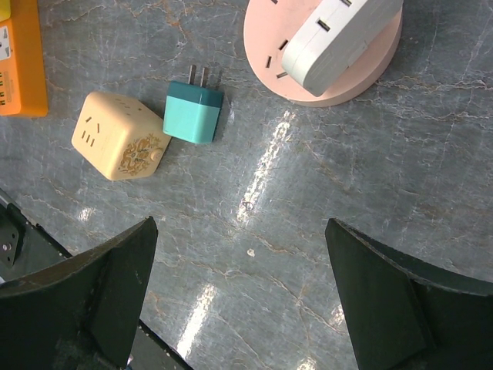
If the white power strip and the tan cube plug adapter at [119, 135] swapped places, which way would the tan cube plug adapter at [119, 135] have to move across the image, left or right?
Answer: right
If crop_x is updated from the tan cube plug adapter at [119, 135]'s center x to the white power strip's center x, does the crop move toward the right or left?
Answer: right
To bring the camera into contact with one of the pink round socket or the white power strip, which needs more travel?
Answer: the pink round socket
Which would survive longer if the image were gradually cropped from the left: the pink round socket or the teal cube adapter at [192, 109]?
Answer: the pink round socket
